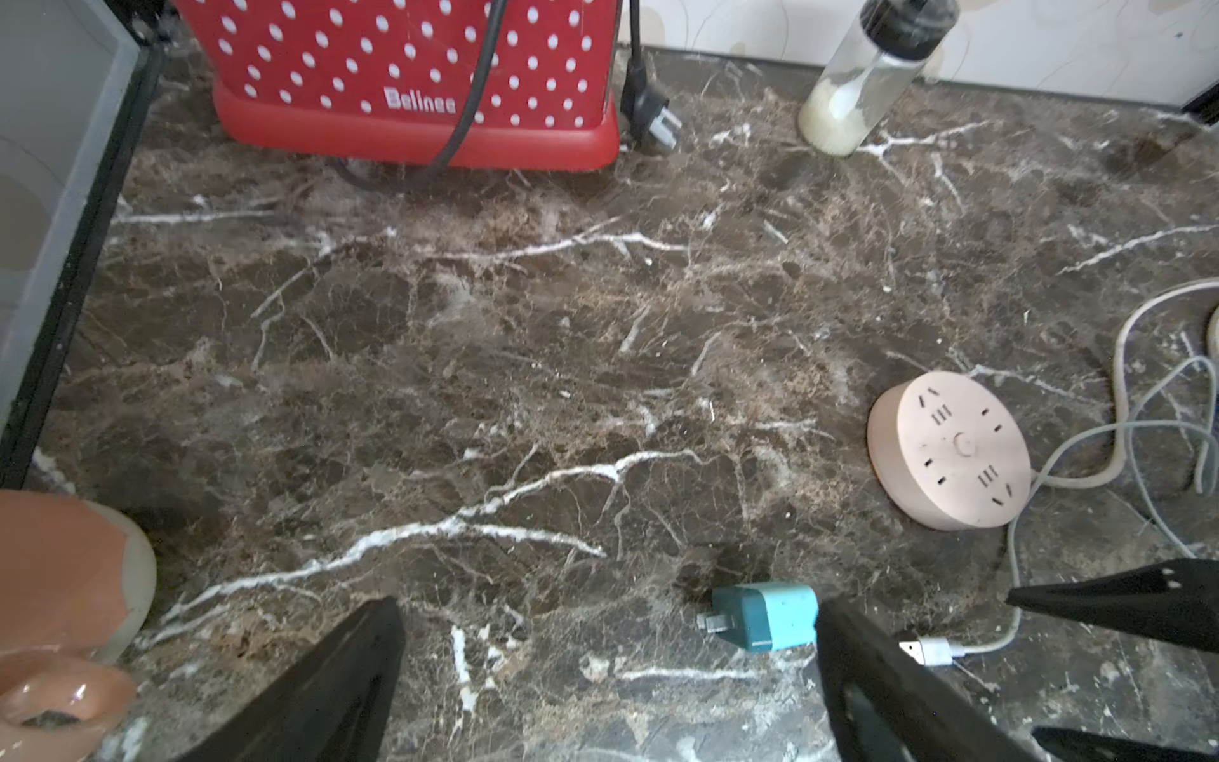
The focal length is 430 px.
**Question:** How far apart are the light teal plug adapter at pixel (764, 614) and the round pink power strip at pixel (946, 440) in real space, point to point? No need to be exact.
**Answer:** My estimate is 18 centimeters.

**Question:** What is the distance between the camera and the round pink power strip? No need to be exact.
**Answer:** Close to 29 centimeters.

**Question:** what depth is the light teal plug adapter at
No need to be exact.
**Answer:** Close to 22 centimeters.

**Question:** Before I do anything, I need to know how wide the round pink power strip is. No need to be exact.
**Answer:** My estimate is 11 centimeters.

